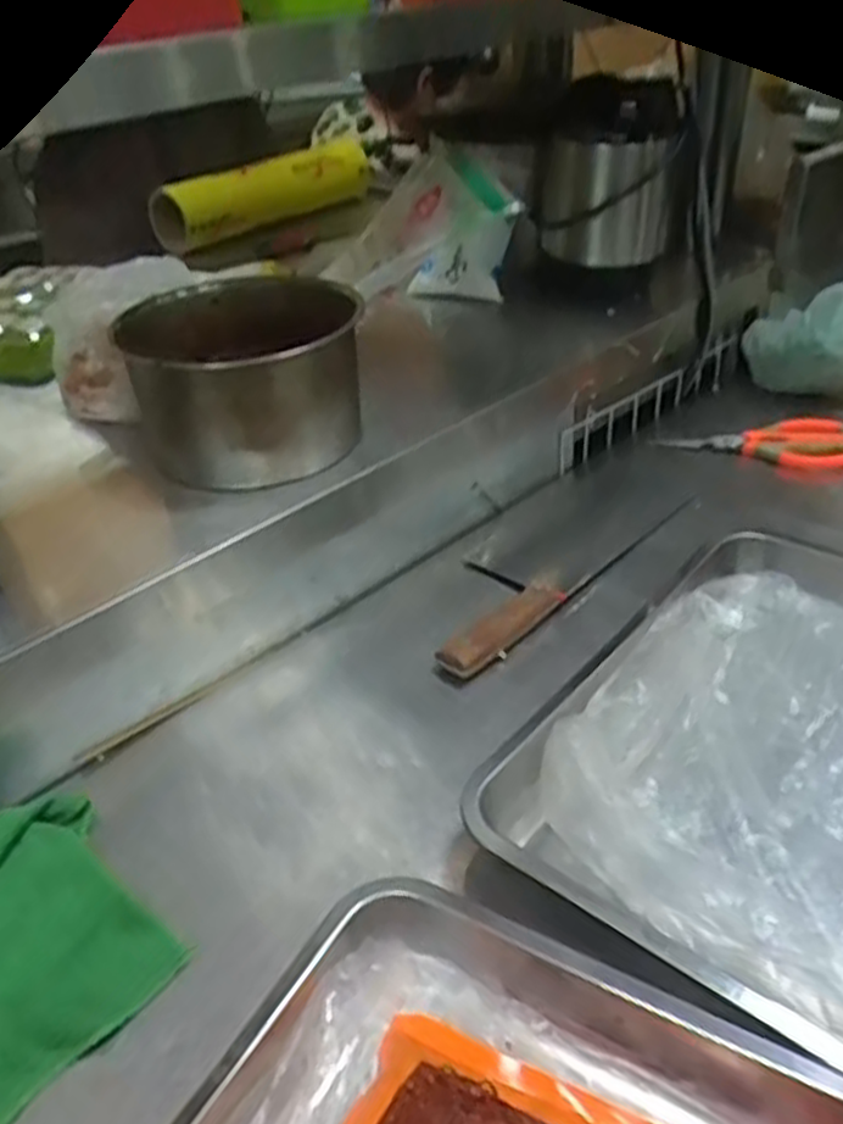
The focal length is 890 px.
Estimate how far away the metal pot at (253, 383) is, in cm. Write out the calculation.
Endpoints: (112, 341), (357, 341)
Physical span ≈ 20.0 cm
Span in pixels = 357 - 112 = 245 px
Distance = focal length × physical span / span in pixels = 890 × 20.0 / 245 = 72.7 cm
